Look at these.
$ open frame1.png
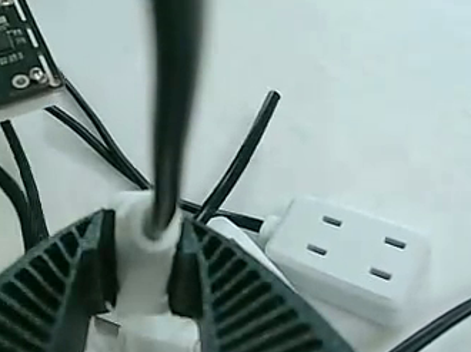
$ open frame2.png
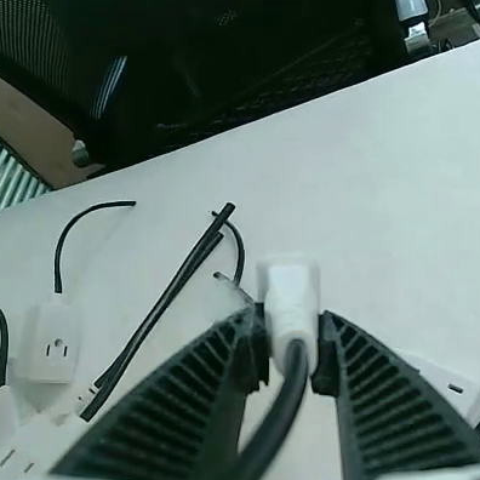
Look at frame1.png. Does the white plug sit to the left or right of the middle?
left

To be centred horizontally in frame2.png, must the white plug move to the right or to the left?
right

